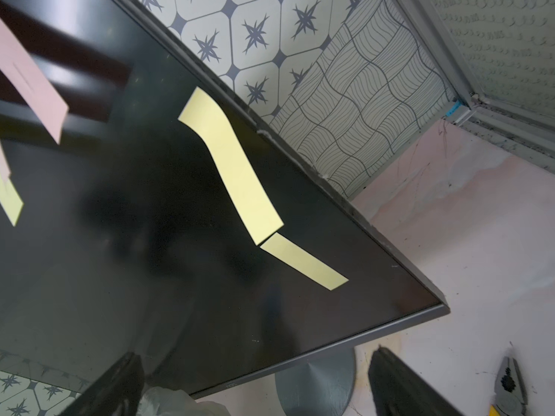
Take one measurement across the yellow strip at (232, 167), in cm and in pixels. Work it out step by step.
True size ≈ 7.3 cm
Edges: (190, 98), (273, 233)
Apparent size = √((273 − 190)² + (233 − 98)²) = 158 px
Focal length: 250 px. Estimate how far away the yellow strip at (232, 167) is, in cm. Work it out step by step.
Depth = focal length × true size ÷ apparent size = 250 × 7.3 ÷ 158 = 11.6 cm
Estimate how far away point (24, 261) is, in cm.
21.9
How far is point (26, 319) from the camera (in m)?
0.295
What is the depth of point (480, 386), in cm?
29.9
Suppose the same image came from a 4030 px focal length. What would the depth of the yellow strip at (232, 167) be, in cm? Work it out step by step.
Depth = focal length × true size ÷ apparent size = 4030 × 7.3 ÷ 158 = 186.2 cm
